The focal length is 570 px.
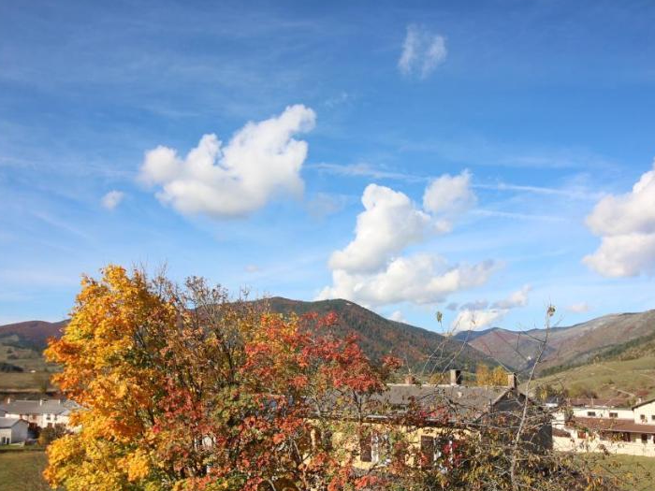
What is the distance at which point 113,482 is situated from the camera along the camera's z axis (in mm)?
14749

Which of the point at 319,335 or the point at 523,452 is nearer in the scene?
the point at 523,452

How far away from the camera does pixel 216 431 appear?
1320 centimetres

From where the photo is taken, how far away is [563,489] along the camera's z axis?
9.43 m

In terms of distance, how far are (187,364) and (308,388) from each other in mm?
4222

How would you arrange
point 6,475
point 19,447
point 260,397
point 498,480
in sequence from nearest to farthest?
point 498,480 → point 260,397 → point 6,475 → point 19,447

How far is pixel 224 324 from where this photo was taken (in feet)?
57.0

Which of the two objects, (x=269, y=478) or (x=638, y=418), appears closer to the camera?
(x=269, y=478)

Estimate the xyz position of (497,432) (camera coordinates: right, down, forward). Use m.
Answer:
(3.23, 3.60, 10.43)

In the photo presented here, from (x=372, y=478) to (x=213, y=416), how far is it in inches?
189

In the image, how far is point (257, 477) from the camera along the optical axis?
12440 millimetres

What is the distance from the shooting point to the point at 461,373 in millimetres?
29432

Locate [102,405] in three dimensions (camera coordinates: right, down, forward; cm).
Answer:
(-612, 443, 1513)

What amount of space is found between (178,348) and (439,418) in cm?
785

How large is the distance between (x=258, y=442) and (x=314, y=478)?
5.69 ft

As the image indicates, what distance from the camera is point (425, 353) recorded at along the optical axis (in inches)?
541

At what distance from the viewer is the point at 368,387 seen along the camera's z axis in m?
12.4

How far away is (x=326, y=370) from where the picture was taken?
13.3 m

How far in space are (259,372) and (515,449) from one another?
7.06 metres

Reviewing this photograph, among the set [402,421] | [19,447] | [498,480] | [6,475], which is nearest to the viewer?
[498,480]

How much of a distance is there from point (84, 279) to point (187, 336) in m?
3.67

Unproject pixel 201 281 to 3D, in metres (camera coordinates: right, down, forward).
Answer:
(-4.05, 1.29, 18.30)

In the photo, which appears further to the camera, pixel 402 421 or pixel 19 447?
pixel 19 447
